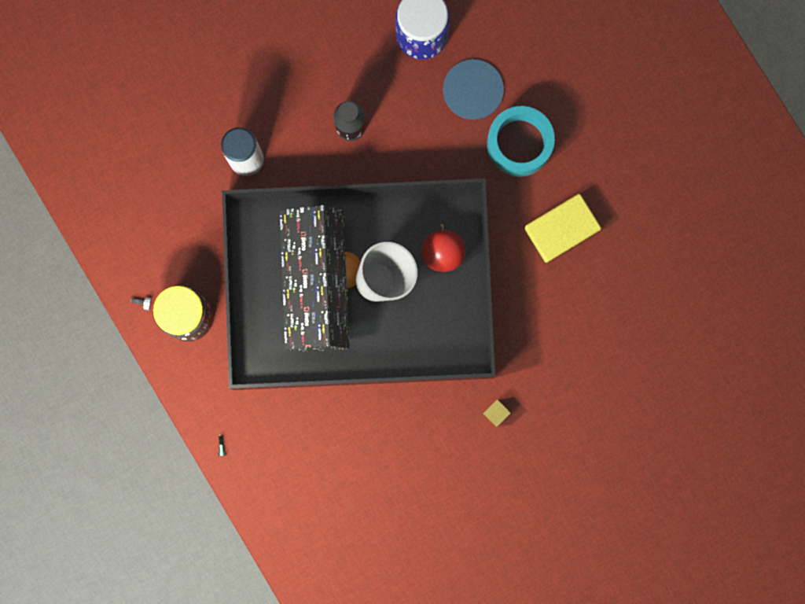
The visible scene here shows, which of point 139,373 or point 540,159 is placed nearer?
point 540,159

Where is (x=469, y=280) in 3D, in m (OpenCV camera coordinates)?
(0.104, -0.034, 2.682)

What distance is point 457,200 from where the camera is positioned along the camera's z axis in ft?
8.84

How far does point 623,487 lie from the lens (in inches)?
104.55

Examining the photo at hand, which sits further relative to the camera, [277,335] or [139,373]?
[139,373]

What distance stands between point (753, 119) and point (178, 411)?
1.00 m

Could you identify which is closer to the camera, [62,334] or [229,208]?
[229,208]

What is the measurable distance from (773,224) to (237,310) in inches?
33.19

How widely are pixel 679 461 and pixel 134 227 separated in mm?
918

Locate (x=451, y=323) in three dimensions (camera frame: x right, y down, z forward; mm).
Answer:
(76, 33, 2677)

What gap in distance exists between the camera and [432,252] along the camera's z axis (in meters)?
2.62

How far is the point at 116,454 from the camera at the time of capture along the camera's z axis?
11.554 ft

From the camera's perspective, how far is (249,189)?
2.62 metres

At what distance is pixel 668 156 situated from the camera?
270.1 cm

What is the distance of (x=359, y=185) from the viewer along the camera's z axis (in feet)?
8.61

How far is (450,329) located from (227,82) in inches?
20.53

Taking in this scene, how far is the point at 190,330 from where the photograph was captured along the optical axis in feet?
8.38
